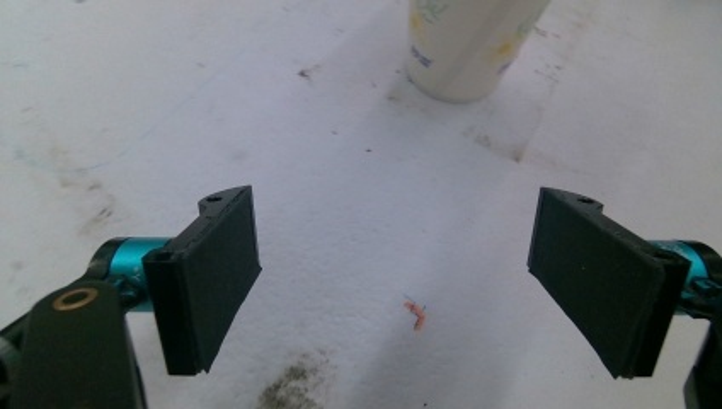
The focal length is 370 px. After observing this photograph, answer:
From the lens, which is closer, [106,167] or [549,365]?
[549,365]

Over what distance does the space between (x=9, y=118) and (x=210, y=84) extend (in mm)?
99

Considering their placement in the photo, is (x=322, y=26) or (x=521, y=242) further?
(x=322, y=26)

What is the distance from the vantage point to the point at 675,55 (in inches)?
8.70

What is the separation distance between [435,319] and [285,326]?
5.8 centimetres

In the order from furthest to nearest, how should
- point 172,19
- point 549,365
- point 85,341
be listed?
point 172,19, point 549,365, point 85,341

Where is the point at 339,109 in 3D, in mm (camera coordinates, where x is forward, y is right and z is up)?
(193, -11, 49)

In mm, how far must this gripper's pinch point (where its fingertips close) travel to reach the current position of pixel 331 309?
50

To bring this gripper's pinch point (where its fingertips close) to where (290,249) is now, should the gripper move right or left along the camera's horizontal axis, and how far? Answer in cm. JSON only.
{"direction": "left", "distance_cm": 3.9}

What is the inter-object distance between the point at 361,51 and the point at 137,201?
0.142 m

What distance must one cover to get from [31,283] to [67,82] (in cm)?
11.4

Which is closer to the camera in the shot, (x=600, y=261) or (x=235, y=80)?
(x=600, y=261)

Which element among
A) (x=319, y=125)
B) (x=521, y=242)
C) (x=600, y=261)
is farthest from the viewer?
(x=319, y=125)

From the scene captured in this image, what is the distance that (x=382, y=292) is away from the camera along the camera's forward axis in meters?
0.148

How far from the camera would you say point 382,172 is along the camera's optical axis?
0.574 ft

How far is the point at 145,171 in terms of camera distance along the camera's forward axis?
0.172 m

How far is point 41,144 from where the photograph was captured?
17.8 cm

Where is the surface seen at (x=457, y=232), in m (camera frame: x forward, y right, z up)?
(0.161, 0.042, -0.012)

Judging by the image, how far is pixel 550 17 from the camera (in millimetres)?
235

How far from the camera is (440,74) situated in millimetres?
182

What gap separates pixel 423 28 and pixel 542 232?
0.368 ft

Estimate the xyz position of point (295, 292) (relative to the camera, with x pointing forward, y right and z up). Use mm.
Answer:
(147, -26, -35)

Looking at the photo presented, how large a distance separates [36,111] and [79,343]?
7.69 inches

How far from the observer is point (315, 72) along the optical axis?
205mm

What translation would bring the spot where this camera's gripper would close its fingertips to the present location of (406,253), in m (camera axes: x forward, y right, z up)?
(0.043, 0.009, -0.013)

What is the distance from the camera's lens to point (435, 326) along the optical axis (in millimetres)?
143

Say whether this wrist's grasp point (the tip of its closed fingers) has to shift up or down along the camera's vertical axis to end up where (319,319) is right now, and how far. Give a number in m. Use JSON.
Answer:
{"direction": "down", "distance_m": 0.037}
